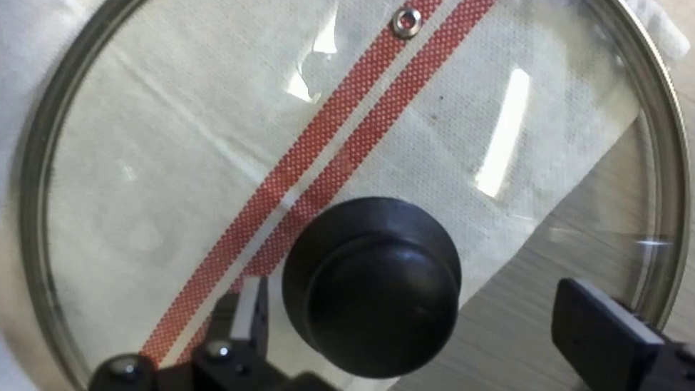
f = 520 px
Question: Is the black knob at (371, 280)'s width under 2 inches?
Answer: No.

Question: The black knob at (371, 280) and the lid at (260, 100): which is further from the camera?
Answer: The lid.

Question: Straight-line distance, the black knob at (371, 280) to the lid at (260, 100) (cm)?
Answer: 8 centimeters.

